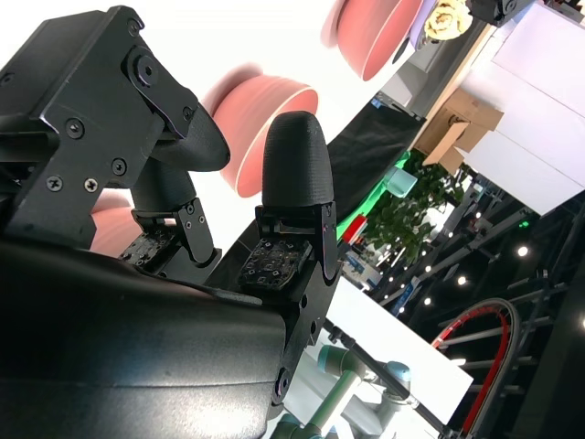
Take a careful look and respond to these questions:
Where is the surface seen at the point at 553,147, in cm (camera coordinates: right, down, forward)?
(151.6, -43.6, 209.2)

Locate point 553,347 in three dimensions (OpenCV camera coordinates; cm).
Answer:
(239.5, 116.0, 330.3)

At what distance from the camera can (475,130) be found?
2.14 metres

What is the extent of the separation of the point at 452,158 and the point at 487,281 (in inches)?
126.39

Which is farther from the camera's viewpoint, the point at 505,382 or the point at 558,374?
the point at 505,382

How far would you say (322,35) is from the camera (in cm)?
39.9

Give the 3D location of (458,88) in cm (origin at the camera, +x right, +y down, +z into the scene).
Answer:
(97.7, -80.1, 214.3)

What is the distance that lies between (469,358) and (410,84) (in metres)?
4.21

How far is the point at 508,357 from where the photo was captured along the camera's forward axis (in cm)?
385.1

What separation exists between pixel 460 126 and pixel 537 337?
116.77 inches

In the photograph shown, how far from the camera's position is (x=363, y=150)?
1.12 metres

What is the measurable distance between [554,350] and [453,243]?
80.33 inches

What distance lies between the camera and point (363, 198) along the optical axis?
3.548 feet

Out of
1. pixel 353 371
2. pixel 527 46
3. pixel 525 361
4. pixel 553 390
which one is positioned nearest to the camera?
pixel 353 371

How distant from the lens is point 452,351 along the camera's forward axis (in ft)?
16.81

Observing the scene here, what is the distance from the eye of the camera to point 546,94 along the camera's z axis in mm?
1904

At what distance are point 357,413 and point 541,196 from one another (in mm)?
1910

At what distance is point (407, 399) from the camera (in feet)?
3.76

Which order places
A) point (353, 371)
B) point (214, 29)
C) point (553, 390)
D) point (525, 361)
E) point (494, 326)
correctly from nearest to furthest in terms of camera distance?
point (214, 29) < point (353, 371) < point (553, 390) < point (525, 361) < point (494, 326)

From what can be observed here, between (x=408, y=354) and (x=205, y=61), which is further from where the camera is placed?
(x=408, y=354)

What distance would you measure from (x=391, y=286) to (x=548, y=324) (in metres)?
2.02

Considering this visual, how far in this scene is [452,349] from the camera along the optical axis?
5.16 meters

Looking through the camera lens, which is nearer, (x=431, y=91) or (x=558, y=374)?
(x=431, y=91)
